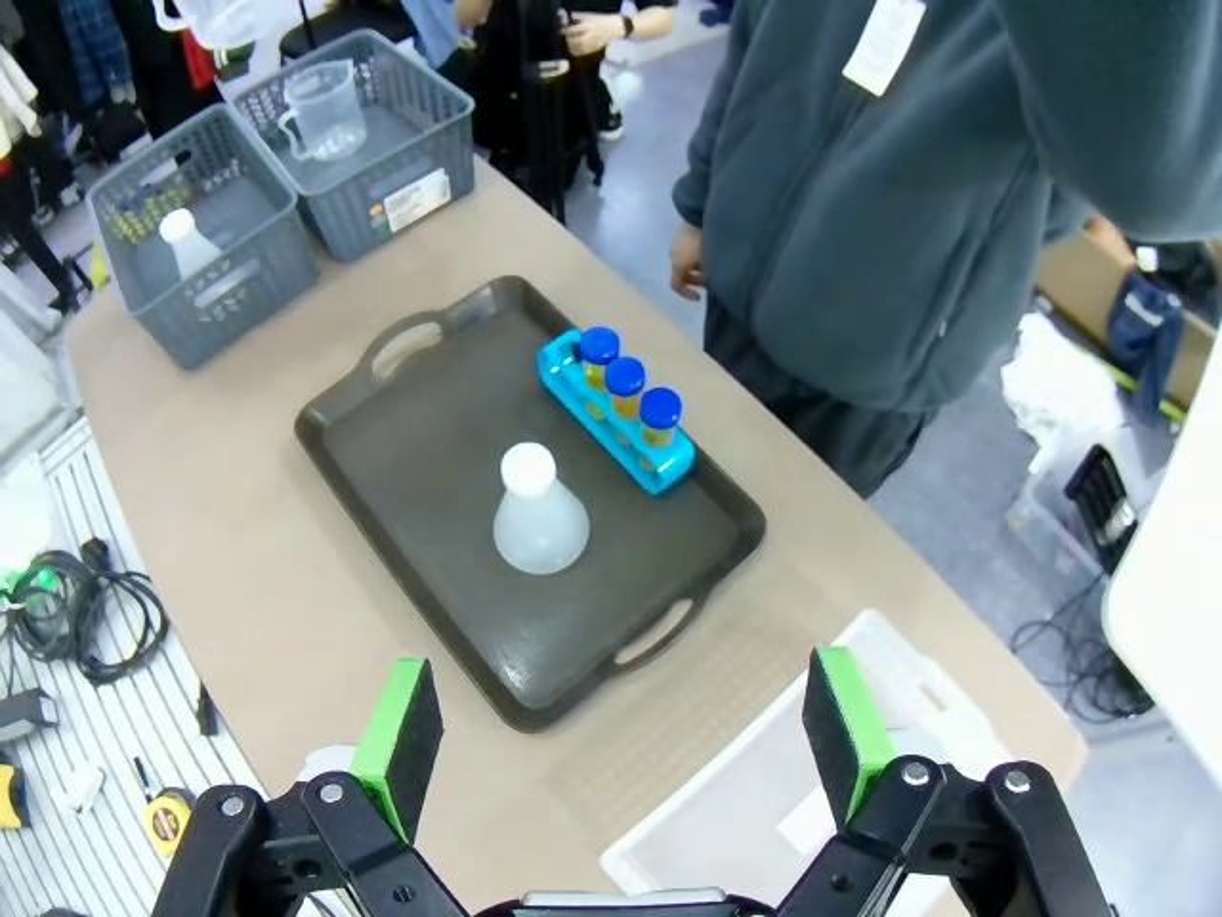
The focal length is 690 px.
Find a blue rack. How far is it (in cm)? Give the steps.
Position in the image: (655, 467)
Edge pixels: (547, 343), (680, 476)
Size in the image = √((680 - 547)² + (476 - 343)²) = 188 px
Real size ≈ 17.7 cm
Distance from the camera = focal length · real size / size in the image = 690 · 17.7 / 188 = 65.0 cm
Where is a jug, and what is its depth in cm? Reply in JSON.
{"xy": [319, 96], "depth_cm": 79.4}
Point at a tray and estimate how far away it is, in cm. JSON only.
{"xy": [409, 438], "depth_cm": 65.8}
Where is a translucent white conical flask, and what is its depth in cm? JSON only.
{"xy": [541, 530], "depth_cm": 54.8}
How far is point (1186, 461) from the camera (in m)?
0.679
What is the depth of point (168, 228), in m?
0.607
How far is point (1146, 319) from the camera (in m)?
1.584
